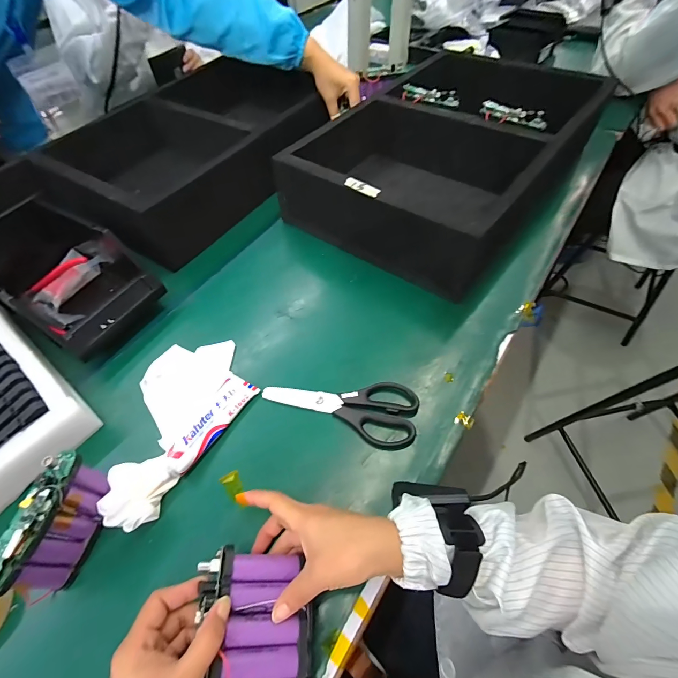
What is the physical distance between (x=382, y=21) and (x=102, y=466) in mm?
1444

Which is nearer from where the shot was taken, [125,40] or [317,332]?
[317,332]

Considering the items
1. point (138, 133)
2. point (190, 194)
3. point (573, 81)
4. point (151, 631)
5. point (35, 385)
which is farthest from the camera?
point (138, 133)

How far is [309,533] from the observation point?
28.2 cm

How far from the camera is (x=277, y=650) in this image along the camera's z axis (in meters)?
0.270

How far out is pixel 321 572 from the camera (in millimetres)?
269

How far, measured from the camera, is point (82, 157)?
0.675 m

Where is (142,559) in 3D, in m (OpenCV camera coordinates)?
(-0.209, 0.234, 0.346)

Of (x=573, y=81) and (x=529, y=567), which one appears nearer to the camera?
(x=529, y=567)

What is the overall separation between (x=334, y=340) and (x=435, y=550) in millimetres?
318

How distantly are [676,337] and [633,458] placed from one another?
53.1 cm

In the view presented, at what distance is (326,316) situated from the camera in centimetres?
54.2

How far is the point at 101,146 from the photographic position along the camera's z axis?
0.697 metres

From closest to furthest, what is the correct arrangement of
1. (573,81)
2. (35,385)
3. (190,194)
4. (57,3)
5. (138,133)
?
1. (35,385)
2. (190,194)
3. (573,81)
4. (138,133)
5. (57,3)

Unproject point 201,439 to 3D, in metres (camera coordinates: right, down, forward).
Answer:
(-0.161, 0.117, 0.390)

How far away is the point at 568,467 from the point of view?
1.079 meters

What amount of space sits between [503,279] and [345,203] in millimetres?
263

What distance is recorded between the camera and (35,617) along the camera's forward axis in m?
0.313

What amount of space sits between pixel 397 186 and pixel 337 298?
0.984 feet

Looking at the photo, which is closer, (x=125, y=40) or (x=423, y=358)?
(x=423, y=358)

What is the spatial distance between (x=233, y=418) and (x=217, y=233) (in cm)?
38.6

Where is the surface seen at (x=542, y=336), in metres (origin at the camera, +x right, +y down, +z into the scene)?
(0.804, -0.007, 1.411)

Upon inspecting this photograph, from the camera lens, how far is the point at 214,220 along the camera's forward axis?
0.630m
